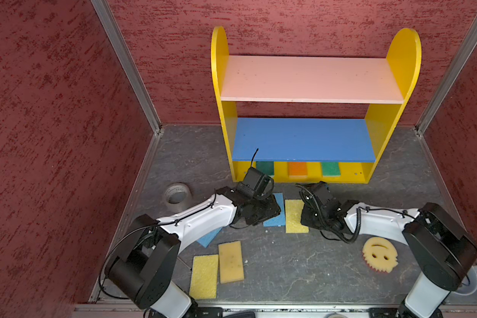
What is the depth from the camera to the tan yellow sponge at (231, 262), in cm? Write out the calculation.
True size ≈ 11.4 cm
Opposite edges: (229, 242), (233, 281)
Apparent size = √((233 - 229)² + (281 - 242)²) = 39 px
Focal length ≈ 280 px
Depth = focal length · true size / apparent size = 280 · 11.4 / 39 = 81.8 cm
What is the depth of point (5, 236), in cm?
57.2
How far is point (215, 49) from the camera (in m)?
0.675
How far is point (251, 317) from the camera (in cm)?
72.4
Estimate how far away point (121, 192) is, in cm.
100.7
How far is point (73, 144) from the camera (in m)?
0.763
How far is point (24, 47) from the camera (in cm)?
61.8
